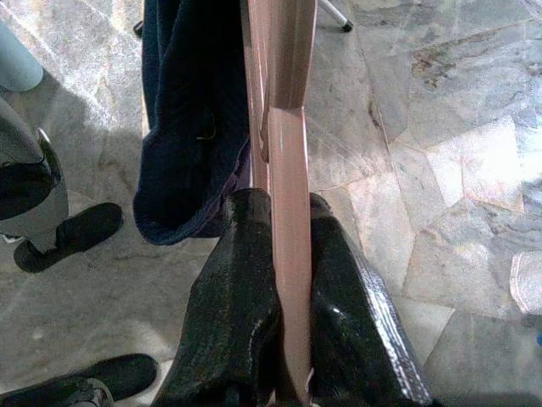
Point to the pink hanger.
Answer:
(286,220)

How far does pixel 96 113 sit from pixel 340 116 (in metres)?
0.606

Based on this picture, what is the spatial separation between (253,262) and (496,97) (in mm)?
1326

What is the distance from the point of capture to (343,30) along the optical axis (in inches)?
40.44

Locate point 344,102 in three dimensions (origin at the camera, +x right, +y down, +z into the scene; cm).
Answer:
(20.2, -27.3, 94.6)

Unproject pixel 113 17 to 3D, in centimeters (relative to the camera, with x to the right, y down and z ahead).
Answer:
(-39.7, -45.9, 84.8)

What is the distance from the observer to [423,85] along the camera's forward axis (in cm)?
104.2

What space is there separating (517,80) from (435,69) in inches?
13.08

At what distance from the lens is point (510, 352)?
836 mm

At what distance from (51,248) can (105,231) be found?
0.095 meters

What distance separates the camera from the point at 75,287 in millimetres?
643

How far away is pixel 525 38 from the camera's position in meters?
1.249

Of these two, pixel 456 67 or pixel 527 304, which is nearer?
pixel 527 304

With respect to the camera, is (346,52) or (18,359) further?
(346,52)

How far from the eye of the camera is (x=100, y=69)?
2.597 ft

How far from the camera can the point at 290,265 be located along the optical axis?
60 millimetres

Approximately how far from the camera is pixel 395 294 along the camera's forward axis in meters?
0.804

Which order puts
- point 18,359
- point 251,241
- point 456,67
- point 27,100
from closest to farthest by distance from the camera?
1. point 251,241
2. point 18,359
3. point 27,100
4. point 456,67
